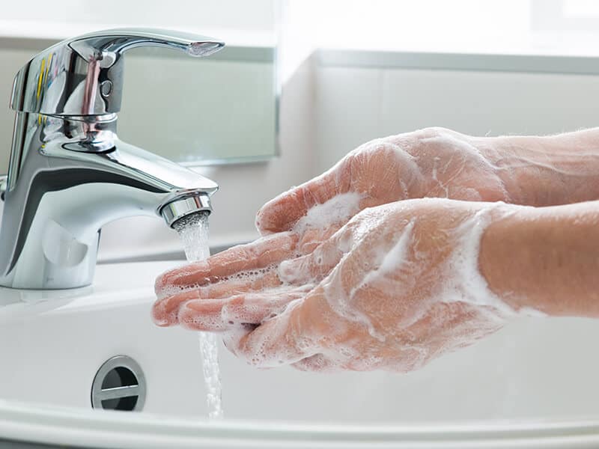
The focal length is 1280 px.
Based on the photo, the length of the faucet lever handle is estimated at 12.0 cm.
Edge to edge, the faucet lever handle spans 4.5 cm.
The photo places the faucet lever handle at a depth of 71.4 cm.
